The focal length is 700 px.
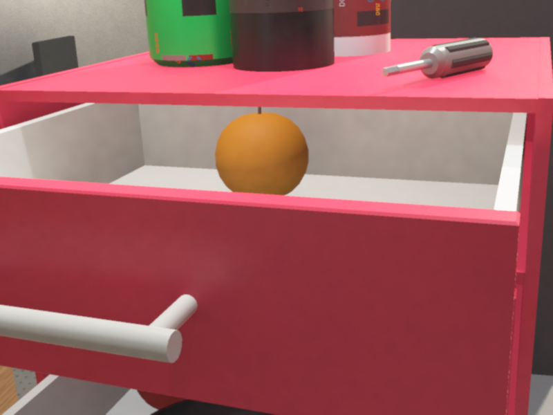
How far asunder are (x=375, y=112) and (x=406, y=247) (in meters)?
0.327

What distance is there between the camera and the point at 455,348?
234mm

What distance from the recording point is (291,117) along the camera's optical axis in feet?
1.861

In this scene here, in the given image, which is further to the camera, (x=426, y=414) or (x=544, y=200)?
(x=544, y=200)

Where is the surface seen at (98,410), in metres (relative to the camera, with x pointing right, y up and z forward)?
(-0.148, -0.169, 0.585)

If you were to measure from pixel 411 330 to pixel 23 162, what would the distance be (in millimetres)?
332

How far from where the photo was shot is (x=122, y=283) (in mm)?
273

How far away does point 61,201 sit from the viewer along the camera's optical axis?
0.271m

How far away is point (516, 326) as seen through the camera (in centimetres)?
52.3

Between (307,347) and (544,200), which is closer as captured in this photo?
(307,347)

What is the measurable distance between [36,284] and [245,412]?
0.929ft

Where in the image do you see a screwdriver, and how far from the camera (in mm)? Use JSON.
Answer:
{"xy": [448, 59], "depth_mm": 419}

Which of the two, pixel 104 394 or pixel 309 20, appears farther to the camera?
pixel 104 394

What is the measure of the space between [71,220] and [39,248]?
0.022 meters

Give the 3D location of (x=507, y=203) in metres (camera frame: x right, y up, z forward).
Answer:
(0.092, 0.002, 0.280)

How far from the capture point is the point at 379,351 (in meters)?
0.244

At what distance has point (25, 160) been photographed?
0.480m

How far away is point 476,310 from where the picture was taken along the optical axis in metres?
0.227
